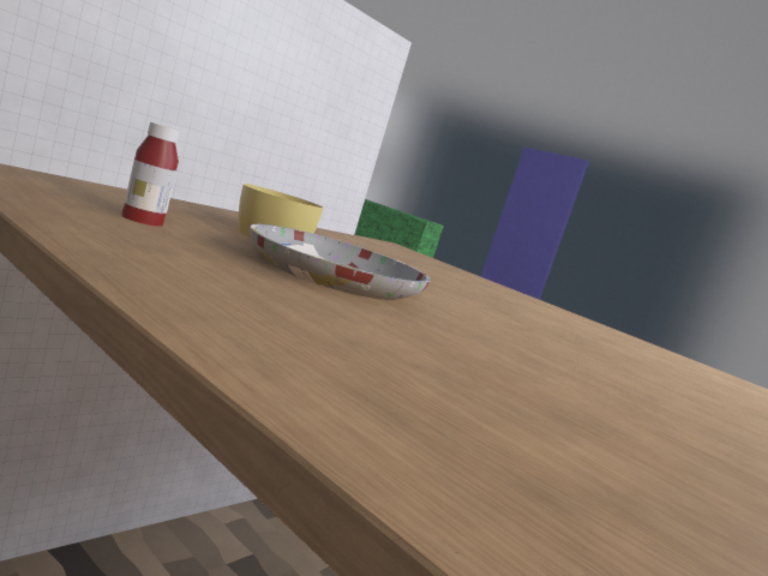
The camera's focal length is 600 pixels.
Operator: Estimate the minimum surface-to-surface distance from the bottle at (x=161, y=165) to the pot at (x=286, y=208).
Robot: 11.6 centimeters
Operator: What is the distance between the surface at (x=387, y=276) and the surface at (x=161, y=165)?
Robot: 26.3 centimeters
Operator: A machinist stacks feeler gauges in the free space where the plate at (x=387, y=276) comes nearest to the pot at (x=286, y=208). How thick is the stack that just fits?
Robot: 1.5 centimeters
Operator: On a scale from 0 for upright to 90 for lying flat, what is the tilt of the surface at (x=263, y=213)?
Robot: 7°
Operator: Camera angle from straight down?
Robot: 81°
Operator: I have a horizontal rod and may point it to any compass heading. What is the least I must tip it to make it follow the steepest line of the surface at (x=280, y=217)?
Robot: 83°
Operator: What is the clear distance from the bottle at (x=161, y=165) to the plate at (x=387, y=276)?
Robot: 9.1 centimeters
